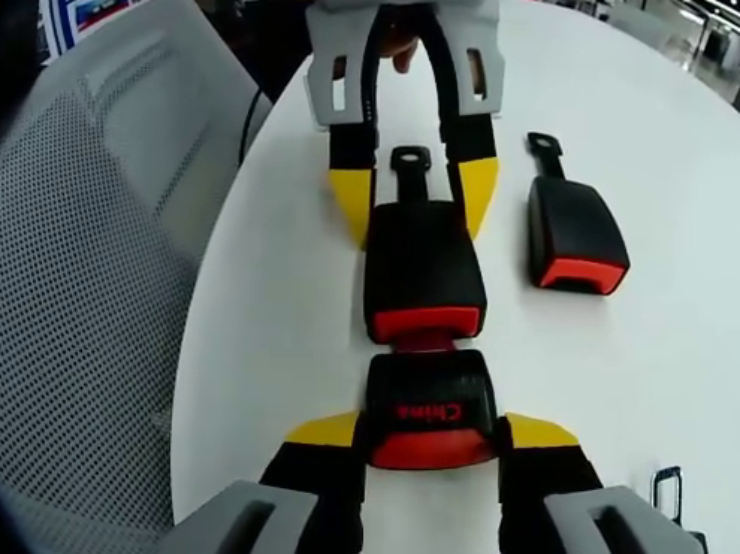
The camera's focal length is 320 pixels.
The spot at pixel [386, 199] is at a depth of 20.6 centimetres.
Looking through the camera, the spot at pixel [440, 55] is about 12.8 centimetres away.
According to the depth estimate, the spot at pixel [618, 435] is 10.6 centimetres from the camera.
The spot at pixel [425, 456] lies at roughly 9.9 centimetres from the camera.
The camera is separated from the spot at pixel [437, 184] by 20.9 centimetres.
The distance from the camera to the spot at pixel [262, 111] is 30.5 centimetres.
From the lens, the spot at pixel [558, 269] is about 13.9 centimetres away.
